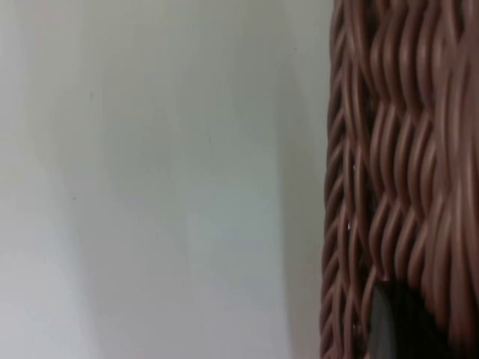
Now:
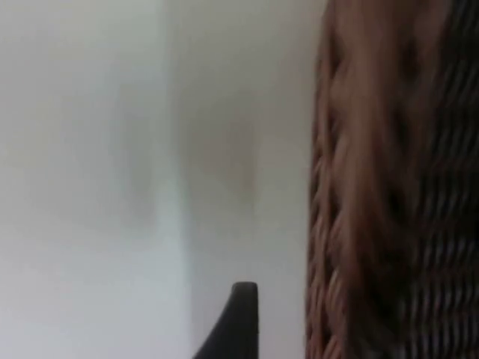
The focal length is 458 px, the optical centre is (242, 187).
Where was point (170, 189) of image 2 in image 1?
[68, 299]
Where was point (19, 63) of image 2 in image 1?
out of view
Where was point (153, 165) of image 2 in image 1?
[51, 282]
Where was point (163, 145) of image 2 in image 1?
[58, 265]
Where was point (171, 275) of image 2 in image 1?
out of view
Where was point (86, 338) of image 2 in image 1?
out of view
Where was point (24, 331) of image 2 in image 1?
out of view
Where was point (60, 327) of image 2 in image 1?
out of view
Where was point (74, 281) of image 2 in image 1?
out of view
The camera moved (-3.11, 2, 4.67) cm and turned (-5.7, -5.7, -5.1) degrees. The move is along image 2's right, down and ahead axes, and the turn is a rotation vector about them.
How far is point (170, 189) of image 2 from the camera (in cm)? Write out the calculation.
Same point in image 1: (68, 299)
Lens distortion: small
Without the rotation = (68, 299) rotated by (5.7, 5.7, 5.1) degrees = (114, 236)
Shift in x = 114 - 170 = -56 px
Pixels from centre = 114 - 242 = -128 px
Depth = (focal length * move right - pixels from centre * move ahead) / shift = (458 * (-3.11) - (-128) * 4.67) / (-56) = (-1424.38 - (-597.76)) / (-56) = -826.62 / (-56) = 14.8 cm
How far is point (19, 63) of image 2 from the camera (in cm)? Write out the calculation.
Same point in image 1: out of view, so can't triangulate
Estimated depth: about 12.4 cm
